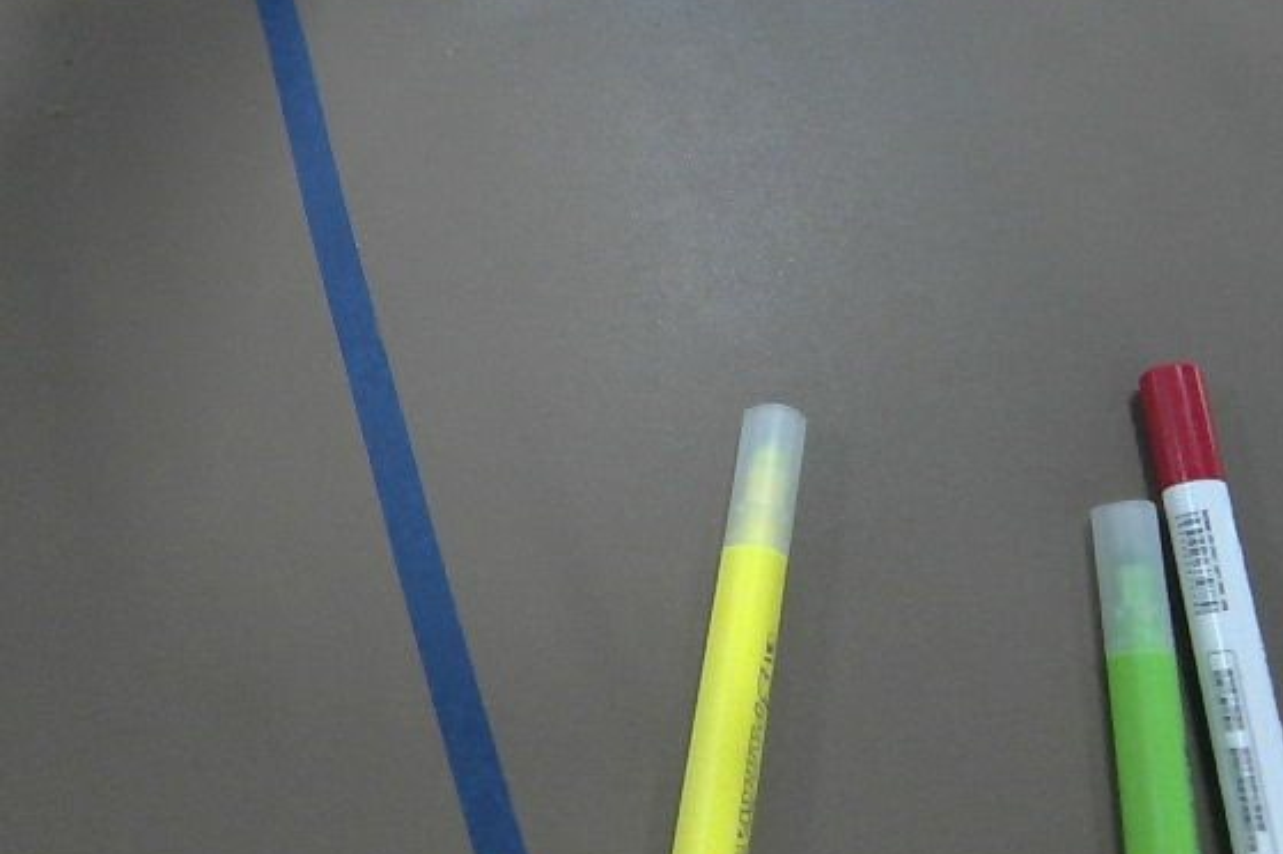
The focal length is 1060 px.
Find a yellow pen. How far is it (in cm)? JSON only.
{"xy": [731, 715], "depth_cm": 22.8}
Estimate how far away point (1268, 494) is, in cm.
27.2
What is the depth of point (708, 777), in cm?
22.3
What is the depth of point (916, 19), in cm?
32.1
